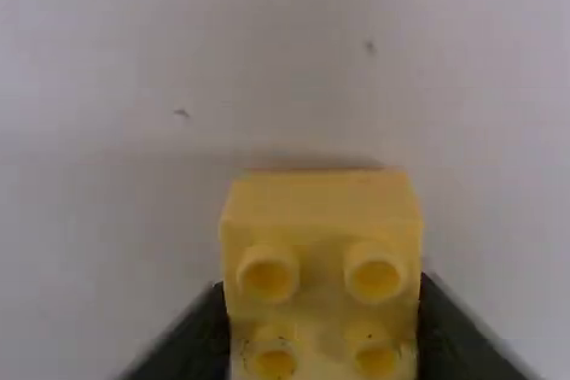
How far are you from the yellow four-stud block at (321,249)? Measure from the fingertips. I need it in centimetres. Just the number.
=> 2.7
